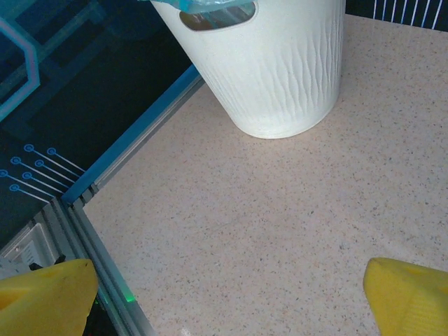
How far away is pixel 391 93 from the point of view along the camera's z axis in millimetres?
459

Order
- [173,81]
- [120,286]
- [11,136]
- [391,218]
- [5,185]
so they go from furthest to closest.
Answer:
[173,81] > [5,185] > [11,136] > [120,286] > [391,218]

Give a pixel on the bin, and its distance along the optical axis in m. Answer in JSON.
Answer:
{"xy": [279, 69], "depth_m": 0.354}

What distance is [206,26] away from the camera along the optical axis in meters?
0.305

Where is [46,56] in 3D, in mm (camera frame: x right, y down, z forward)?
(-337, -217, 513)

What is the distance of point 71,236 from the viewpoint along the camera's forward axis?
57.9 centimetres

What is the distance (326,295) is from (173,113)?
499 mm

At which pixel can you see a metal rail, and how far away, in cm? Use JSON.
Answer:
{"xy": [116, 164], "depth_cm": 65.9}

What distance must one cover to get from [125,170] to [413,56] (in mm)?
607

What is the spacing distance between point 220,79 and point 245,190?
0.190 m

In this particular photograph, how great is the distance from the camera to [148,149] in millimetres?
618

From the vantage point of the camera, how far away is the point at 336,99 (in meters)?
0.483

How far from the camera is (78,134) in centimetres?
62.6

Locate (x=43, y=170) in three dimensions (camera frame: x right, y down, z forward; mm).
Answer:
(-412, -1, 615)

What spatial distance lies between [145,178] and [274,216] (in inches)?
11.39

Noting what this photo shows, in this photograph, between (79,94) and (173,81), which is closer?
(79,94)

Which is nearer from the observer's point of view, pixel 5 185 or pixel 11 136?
pixel 11 136

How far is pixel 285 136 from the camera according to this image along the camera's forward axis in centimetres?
49.1

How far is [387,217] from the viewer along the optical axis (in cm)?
37.4
